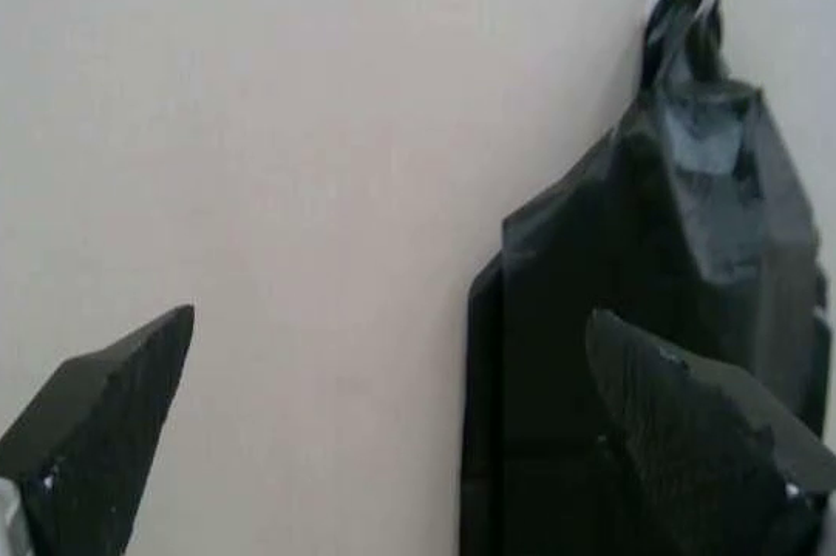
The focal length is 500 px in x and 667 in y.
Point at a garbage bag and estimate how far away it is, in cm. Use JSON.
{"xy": [679, 227], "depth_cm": 35.3}
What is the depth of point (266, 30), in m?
0.39
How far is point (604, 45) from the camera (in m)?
0.39
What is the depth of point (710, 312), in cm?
35.5
